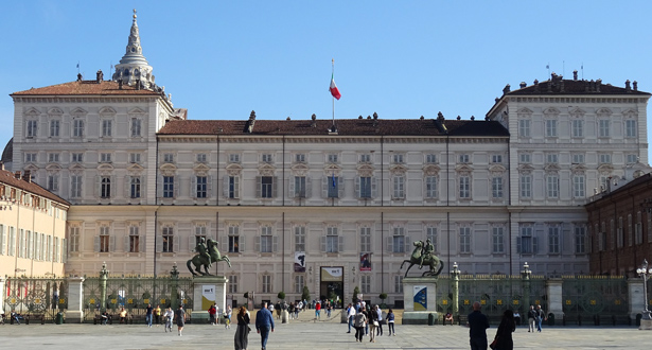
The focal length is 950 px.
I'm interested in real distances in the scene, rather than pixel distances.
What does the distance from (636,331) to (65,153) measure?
44432mm

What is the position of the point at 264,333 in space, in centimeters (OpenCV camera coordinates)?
(-177, 455, 2730)

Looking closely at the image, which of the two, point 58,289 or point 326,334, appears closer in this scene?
point 326,334

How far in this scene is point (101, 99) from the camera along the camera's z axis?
70938 mm

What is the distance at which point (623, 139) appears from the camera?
70.6m

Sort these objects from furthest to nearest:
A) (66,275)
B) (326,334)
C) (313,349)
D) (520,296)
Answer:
(66,275) > (520,296) > (326,334) > (313,349)

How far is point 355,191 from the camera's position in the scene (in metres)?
71.4

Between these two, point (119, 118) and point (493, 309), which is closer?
point (493, 309)

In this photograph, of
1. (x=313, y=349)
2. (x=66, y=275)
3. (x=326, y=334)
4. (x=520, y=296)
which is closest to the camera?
(x=313, y=349)

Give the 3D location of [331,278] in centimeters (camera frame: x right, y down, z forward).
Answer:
(39, 769, 7069)

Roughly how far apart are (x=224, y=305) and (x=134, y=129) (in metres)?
24.1

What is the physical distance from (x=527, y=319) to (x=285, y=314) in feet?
44.1

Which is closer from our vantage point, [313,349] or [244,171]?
[313,349]

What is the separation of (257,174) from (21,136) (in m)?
17.7

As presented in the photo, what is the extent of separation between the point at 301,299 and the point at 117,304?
20.2 metres

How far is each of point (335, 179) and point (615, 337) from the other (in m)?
36.2

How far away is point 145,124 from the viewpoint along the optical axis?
71.0m

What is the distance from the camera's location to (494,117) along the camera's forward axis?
7731cm

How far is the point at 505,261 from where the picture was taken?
232 feet

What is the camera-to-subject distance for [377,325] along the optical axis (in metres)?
38.6

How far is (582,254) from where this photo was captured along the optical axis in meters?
70.6

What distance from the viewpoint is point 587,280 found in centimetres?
5028

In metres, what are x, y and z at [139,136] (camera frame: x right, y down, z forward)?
(-13.95, -2.89, 71.06)
